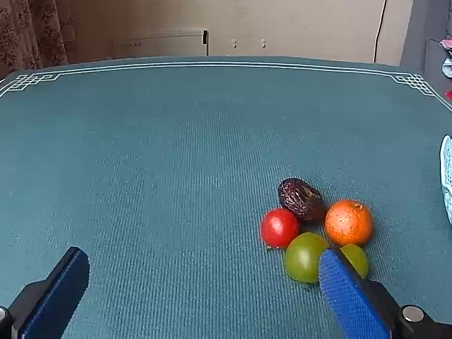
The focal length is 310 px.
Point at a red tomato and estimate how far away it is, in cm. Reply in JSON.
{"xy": [278, 226], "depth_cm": 21.5}
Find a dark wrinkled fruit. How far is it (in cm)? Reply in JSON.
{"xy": [298, 196], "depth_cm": 22.8}
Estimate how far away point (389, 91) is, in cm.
41.8
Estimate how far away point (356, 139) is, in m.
0.326
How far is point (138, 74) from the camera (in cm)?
42.6
